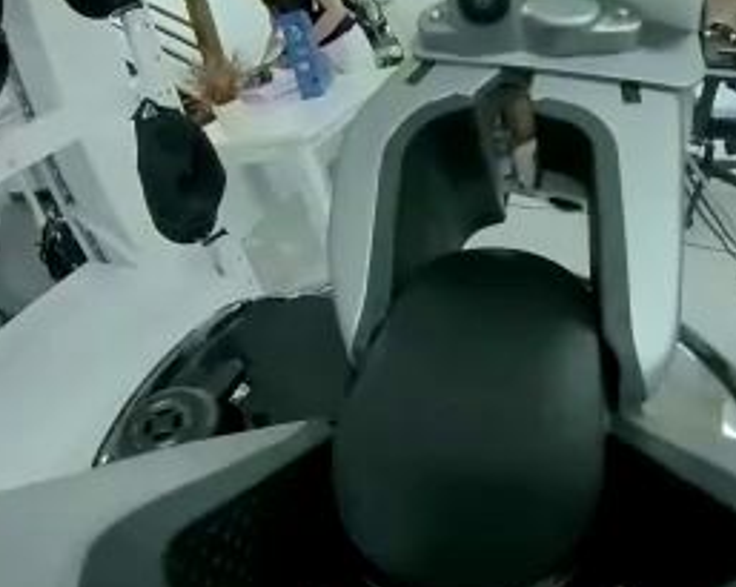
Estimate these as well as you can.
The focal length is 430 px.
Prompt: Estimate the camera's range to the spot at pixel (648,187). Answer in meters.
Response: About 0.094 m

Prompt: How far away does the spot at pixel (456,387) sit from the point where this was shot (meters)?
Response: About 0.100 m

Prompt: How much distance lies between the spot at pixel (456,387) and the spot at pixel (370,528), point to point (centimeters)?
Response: About 3.6 cm

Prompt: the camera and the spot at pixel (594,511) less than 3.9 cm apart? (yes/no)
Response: No

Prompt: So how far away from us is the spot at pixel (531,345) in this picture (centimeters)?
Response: About 10.1 cm

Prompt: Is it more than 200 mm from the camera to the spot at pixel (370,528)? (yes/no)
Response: No

